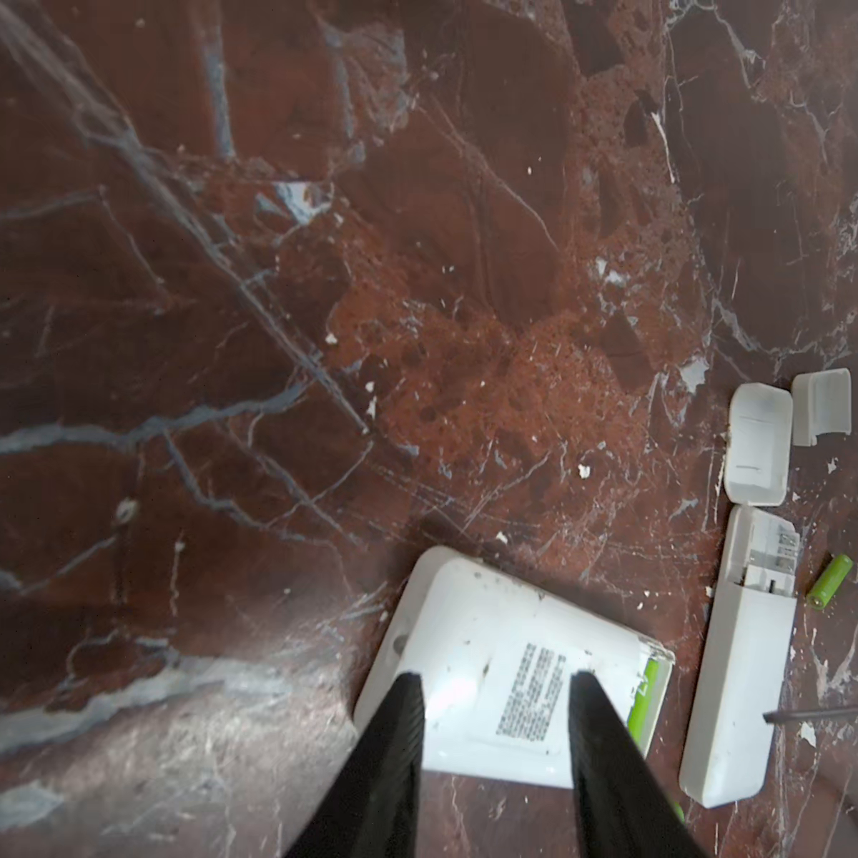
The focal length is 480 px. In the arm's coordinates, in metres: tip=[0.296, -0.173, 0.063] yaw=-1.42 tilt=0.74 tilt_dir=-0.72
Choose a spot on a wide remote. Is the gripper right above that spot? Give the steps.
Wide remote: at (457, 630)
Spot straight below the gripper: (402, 631)
Gap right in the image ≈ 0.015 m
Gap up in the image ≈ -0.002 m
Image right, in the arm's axes = (cos(yaw), sin(yaw)) = (cos(-1.42), sin(-1.42)) = (0.150, -0.989)
Image up, in the arm's axes = (-sin(yaw), cos(yaw)) = (0.989, 0.150)
Move = gap right * image right + gap up * image up = 0.015 * (0.150, -0.989) + (-0.002) * (0.989, 0.150) = (0.000, -0.015) m
New position = tip + move = (0.296, -0.173) + (0.000, -0.015) = (0.296, -0.188) m
Length of the move = sqrt(0.000^2 + (-0.015)^2) = 0.015 m
Lined up (within 0.02 m)? 0.015 < 0.02, so yes
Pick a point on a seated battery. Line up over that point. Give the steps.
Seated battery: at (647, 695)
Spot straight below the gripper: (402, 631)
Gap right in the image ≈ 0.101 m
Gap up in the image ≈ -0.048 m
Image right, in the arm's axes = (cos(yaw), sin(yaw)) = (cos(-1.42), sin(-1.42)) = (0.150, -0.989)
Image up, in the arm's axes = (-sin(yaw), cos(yaw)) = (0.989, 0.150)
Move = gap right * image right + gap up * image up = 0.101 * (0.150, -0.989) + (-0.048) * (0.989, 0.150) = (-0.032, -0.107) m
New position = tip + move = (0.296, -0.173) + (-0.032, -0.107) = (0.264, -0.280) m
Length of the move = sqrt((-0.032)^2 + (-0.107)^2) = 0.112 m
Lined up already (within 0.02 m)? 0.112 >= 0.02, so no
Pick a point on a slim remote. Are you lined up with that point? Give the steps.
Slim remote: at (736, 670)
Spot straight below the gripper: (402, 631)
Gap right in the image ≈ 0.162 m
Gap up in the image ≈ -0.055 m
Image right, in the arm's axes = (cos(yaw), sin(yaw)) = (cos(-1.42), sin(-1.42)) = (0.150, -0.989)
Image up, in the arm's axes = (-sin(yaw), cos(yaw)) = (0.989, 0.150)
Move = gap right * image right + gap up * image up = 0.162 * (0.150, -0.989) + (-0.055) * (0.989, 0.150) = (-0.030, -0.168) m
New position = tip + move = (0.296, -0.173) + (-0.030, -0.168) = (0.266, -0.341) m
Length of the move = sqrt((-0.030)^2 + (-0.168)^2) = 0.171 m
Lined up (within 0.02 m)? 0.171 >= 0.02, so no
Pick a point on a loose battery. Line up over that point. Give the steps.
Loose battery: at (829, 580)
Spot straight below the gripper: (402, 631)
Gap right in the image ≈ 0.281 m
Gap up in the image ≈ -0.041 m (as if seen from straight overhead; perspective puts the point's pixel above the landing spot)
Image right, in the arm's axes = (cos(yaw), sin(yaw)) = (cos(-1.42), sin(-1.42)) = (0.150, -0.989)
Image up, in the arm's axes = (-sin(yaw), cos(yaw)) = (0.989, 0.150)
Move = gap right * image right + gap up * image up = 0.281 * (0.150, -0.989) + (-0.041) * (0.989, 0.150) = (0.002, -0.284) m
New position = tip + move = (0.296, -0.173) + (0.002, -0.284) = (0.298, -0.457) m
Length of the move = sqrt(0.002^2 + (-0.284)^2) = 0.284 m
Lined up already (within 0.02 m)? 0.284 >= 0.02, so no
